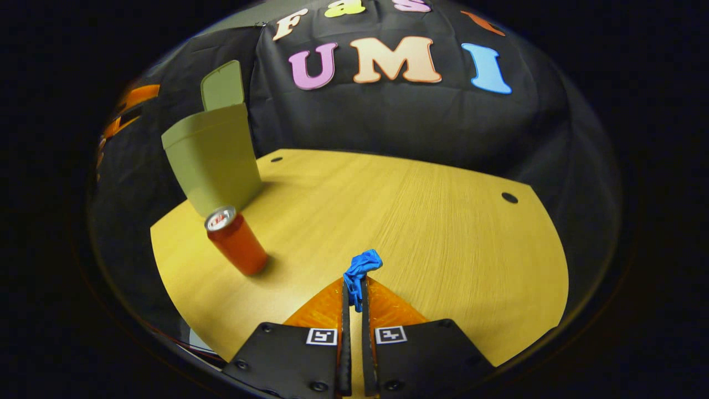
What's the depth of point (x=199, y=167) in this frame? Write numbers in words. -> two hundred fifty-two millimetres
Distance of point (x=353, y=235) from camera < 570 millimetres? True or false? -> true
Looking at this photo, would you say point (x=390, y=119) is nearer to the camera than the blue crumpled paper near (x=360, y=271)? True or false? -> false
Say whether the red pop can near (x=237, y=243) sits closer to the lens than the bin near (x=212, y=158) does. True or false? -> true
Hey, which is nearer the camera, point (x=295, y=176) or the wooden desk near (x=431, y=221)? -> the wooden desk near (x=431, y=221)
